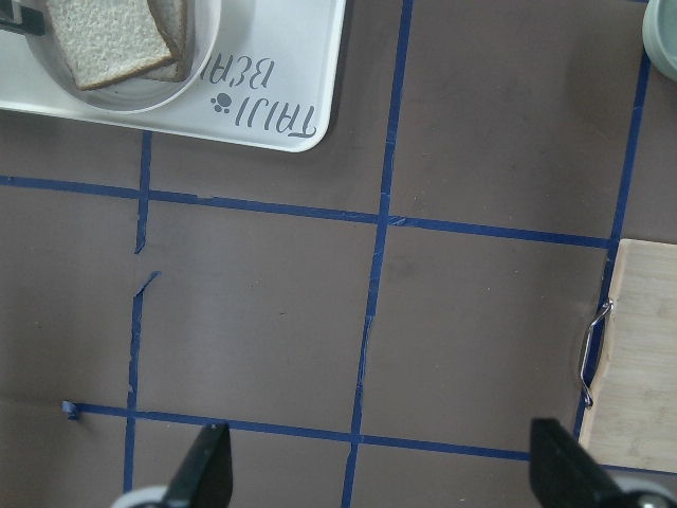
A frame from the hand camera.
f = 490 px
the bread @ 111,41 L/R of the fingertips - left
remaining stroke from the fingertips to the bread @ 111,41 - 31.0 centimetres
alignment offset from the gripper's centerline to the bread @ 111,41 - left: 22.1 centimetres, then up: 21.7 centimetres
